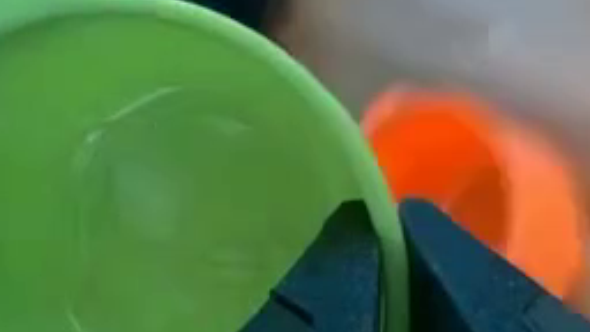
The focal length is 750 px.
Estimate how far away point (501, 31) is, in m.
0.317
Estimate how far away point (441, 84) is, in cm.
33.5
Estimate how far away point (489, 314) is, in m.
0.070
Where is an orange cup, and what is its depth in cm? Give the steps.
Location: (466, 160)
Edges: (370, 106), (582, 236)
Size in the image = √((582 - 370)² + (236 - 106)²) = 249 px
Real size ≈ 8.8 cm
Distance from the camera = focal length × real size / size in the image = 750 × 8.8 / 249 = 26.5 cm
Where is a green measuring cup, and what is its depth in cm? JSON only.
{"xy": [111, 160], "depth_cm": 12.5}
